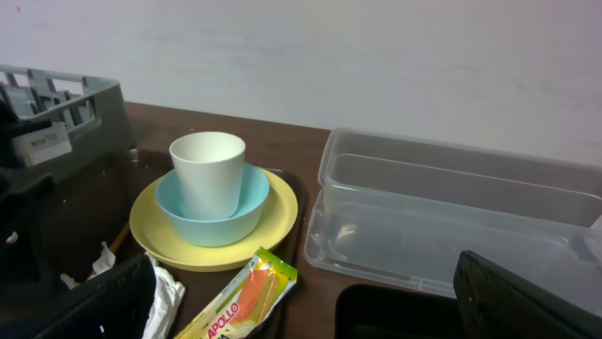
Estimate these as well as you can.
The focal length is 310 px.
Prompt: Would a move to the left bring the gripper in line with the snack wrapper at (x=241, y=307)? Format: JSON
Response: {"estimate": true}

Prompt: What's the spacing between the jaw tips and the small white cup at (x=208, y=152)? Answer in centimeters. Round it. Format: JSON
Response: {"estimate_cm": 27}

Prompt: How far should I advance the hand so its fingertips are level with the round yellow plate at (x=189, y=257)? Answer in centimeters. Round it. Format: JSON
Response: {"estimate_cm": 16}

